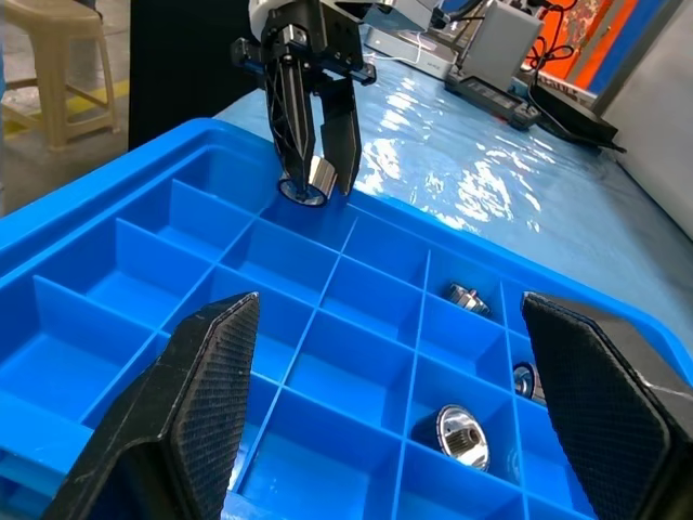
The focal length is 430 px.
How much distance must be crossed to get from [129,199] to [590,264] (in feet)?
1.513

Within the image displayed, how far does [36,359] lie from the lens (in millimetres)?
168

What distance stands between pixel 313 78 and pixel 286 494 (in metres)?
0.224

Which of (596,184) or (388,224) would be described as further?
(596,184)

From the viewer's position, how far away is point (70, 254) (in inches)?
7.28

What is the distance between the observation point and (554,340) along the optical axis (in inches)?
3.43

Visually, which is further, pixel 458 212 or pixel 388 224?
pixel 458 212

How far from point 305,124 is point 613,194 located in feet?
2.277

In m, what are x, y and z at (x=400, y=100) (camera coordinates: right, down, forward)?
(0.099, -0.258, 0.691)

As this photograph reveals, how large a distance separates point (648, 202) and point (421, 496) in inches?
31.73

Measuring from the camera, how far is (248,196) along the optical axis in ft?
0.955

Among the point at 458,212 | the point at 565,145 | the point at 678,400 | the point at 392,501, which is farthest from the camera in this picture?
the point at 565,145

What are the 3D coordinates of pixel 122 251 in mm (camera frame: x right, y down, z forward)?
(-110, -3, 215)

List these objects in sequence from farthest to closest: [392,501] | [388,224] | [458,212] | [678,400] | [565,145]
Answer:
[565,145] > [458,212] > [388,224] > [392,501] > [678,400]

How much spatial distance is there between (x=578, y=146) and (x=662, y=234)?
0.334 meters

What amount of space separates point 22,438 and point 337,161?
0.681 ft

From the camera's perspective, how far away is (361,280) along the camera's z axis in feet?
0.798

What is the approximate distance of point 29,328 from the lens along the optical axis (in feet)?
0.561

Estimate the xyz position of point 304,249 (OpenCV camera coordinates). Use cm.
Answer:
(-2.0, -0.5, 24.3)

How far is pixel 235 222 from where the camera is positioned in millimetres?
246

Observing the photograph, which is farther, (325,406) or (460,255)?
(460,255)

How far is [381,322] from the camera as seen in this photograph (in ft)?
0.826

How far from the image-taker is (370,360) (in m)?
0.211
